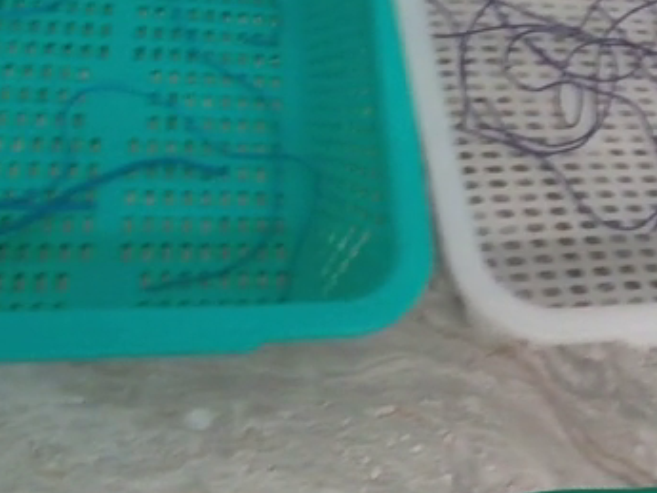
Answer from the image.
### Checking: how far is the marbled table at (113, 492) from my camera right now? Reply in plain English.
Along the camera's viewing axis, the marbled table at (113, 492) is 324 millimetres out.

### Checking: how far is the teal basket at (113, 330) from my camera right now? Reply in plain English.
Along the camera's viewing axis, the teal basket at (113, 330) is 248 millimetres out.

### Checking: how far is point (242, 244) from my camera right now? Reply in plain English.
Along the camera's viewing axis, point (242, 244) is 379 millimetres out.

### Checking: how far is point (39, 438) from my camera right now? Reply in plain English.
Along the camera's viewing axis, point (39, 438) is 332 millimetres out.

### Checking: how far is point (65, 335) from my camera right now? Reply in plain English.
Along the camera's viewing axis, point (65, 335) is 247 millimetres out.

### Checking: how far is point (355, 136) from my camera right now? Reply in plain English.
Along the camera's viewing axis, point (355, 136) is 332 millimetres out.

